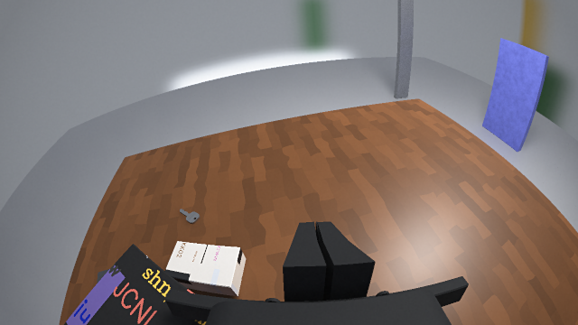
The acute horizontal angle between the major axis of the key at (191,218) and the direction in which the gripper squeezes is 29°.
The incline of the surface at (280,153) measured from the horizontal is 0°.
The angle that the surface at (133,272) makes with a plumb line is 90°.
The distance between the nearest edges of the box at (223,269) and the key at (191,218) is 0.048m.
